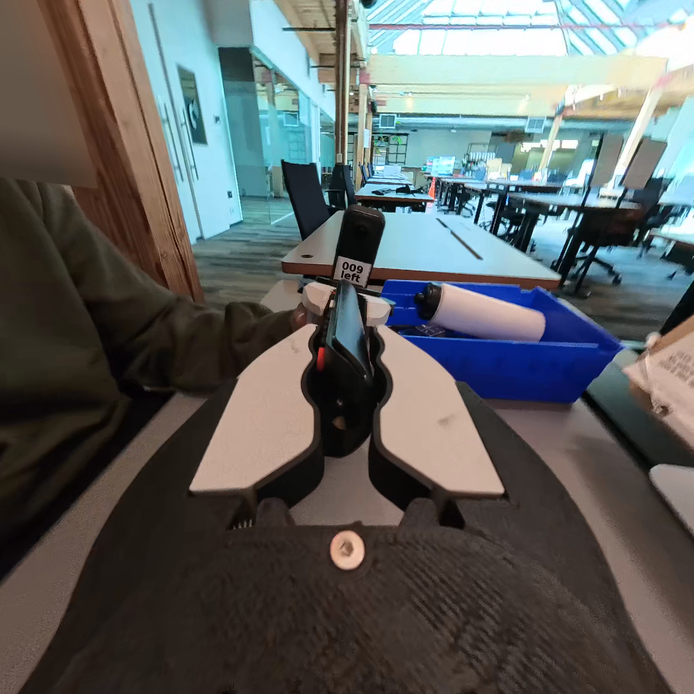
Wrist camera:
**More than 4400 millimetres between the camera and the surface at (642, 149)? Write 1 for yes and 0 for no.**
0

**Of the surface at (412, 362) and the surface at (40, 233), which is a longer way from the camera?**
surface at (40, 233)

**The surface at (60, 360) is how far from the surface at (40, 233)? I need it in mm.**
134

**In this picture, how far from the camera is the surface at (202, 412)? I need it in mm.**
82

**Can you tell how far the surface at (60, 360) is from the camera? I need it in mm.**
320

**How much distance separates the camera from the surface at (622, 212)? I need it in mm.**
2635

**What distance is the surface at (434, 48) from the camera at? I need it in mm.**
4890

